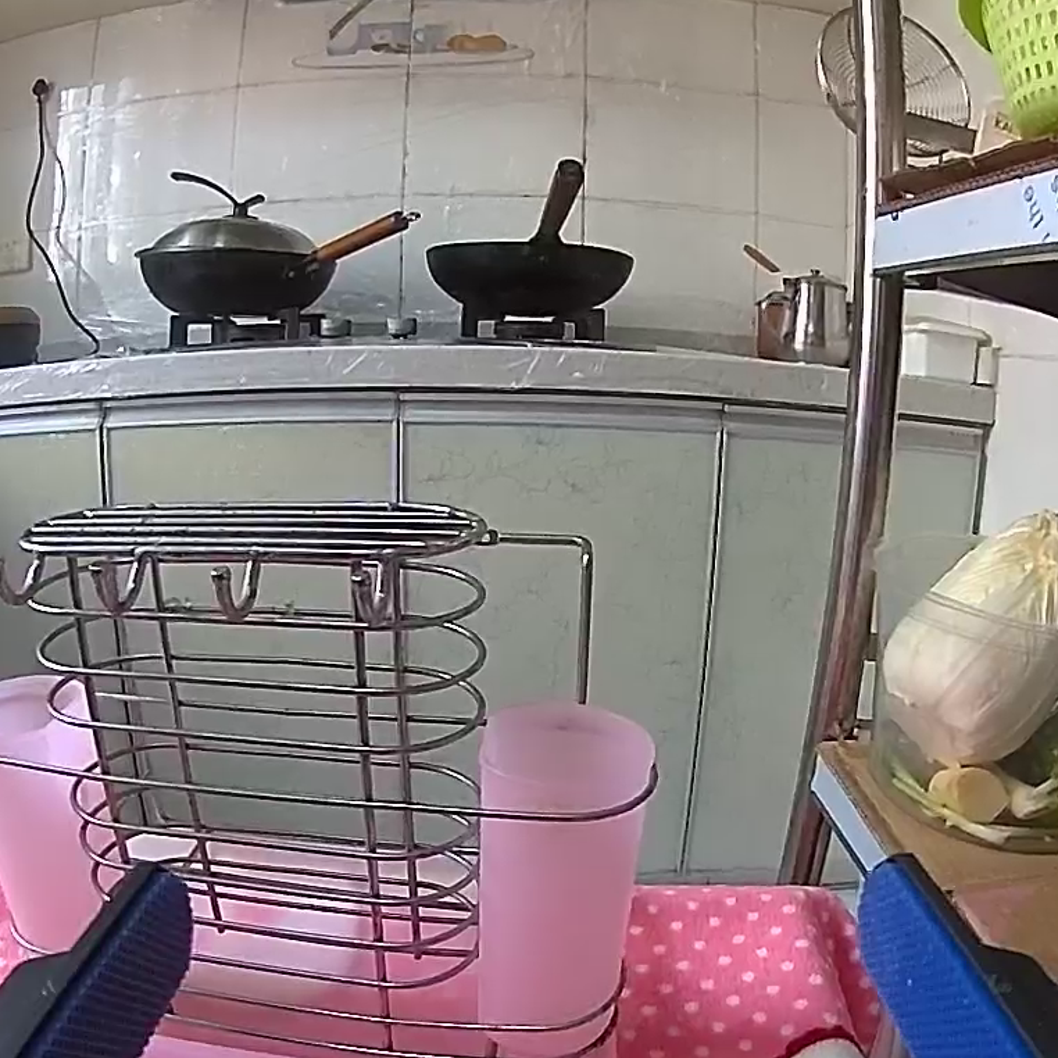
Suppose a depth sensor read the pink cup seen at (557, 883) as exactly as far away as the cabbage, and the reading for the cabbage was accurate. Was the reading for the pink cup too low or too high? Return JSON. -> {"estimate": "too high"}
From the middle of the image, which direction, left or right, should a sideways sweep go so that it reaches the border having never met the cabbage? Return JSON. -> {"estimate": "left"}
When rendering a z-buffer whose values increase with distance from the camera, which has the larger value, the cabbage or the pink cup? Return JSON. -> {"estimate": "the cabbage"}
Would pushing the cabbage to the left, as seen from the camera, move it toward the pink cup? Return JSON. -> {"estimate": "yes"}
